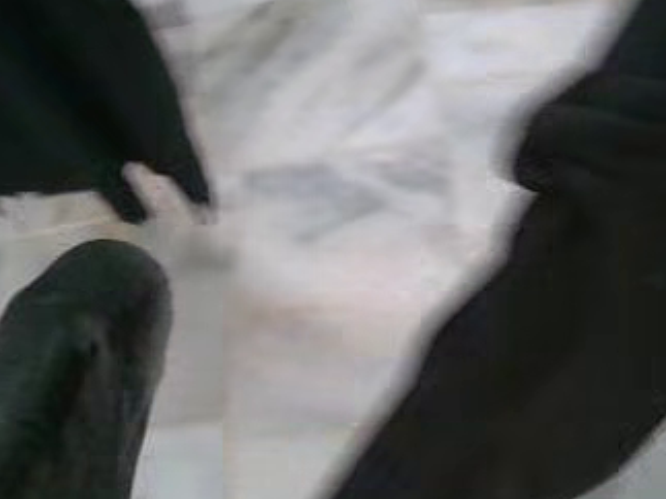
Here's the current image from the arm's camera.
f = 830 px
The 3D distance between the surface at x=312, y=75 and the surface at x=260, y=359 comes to 42 cm.
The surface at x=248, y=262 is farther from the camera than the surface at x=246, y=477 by 14 cm.
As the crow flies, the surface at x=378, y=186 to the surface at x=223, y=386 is 30 cm.
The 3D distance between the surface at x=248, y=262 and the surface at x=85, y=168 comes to 25 cm.
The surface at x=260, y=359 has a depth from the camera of 92 cm.
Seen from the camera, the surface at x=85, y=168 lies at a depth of 81 cm.
